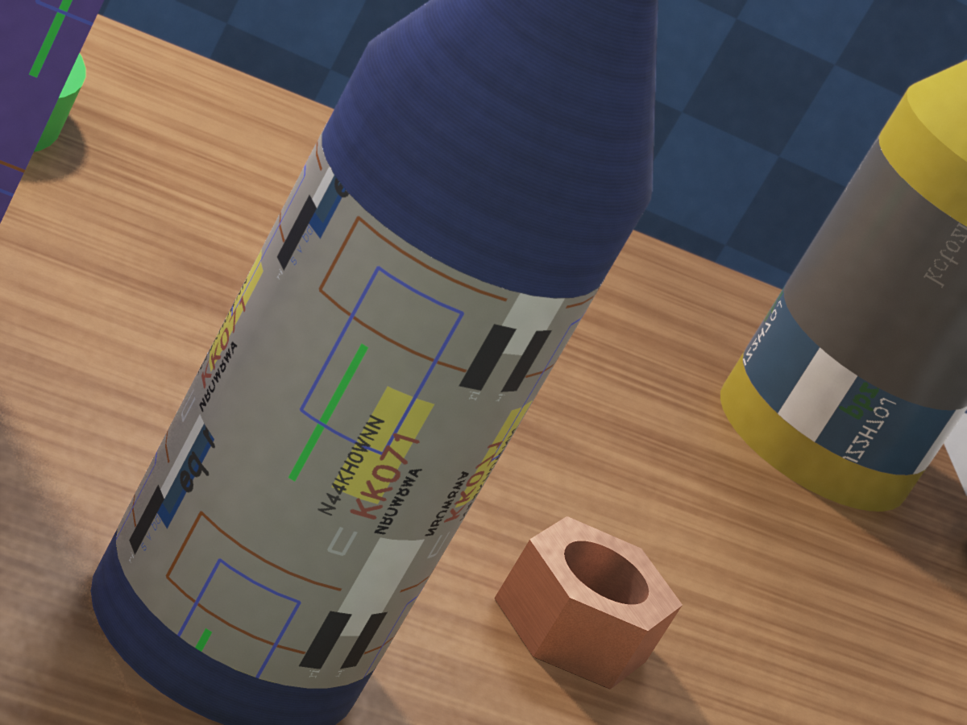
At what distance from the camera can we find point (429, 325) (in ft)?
1.87

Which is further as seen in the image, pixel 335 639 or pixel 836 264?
pixel 836 264

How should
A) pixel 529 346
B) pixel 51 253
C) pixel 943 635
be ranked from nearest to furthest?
1. pixel 529 346
2. pixel 51 253
3. pixel 943 635

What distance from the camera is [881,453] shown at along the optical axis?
2.796 ft

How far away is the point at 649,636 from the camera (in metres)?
0.71

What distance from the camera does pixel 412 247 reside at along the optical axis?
1.850 ft

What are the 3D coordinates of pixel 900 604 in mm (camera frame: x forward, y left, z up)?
(824, -124, -72)

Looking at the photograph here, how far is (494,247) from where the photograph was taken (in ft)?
1.84

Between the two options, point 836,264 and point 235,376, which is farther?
point 836,264

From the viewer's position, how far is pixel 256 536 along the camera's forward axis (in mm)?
597

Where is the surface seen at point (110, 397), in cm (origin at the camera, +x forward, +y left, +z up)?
(71.1, 9.5, -0.9)

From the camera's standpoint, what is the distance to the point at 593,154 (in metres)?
0.56

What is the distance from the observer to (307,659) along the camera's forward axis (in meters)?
0.61

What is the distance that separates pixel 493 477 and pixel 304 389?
194 mm

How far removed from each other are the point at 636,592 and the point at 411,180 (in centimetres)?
19.6

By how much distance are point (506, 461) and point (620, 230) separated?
21.5cm

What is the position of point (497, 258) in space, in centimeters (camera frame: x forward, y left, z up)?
(56.3, -0.3, 2.1)

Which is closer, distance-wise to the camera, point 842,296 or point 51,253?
point 51,253

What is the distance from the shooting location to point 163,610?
0.61 metres

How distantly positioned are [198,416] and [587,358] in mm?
273

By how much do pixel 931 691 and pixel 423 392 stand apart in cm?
26.7

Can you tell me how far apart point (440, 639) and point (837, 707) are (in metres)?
0.13

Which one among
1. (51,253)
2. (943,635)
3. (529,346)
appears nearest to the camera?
(529,346)
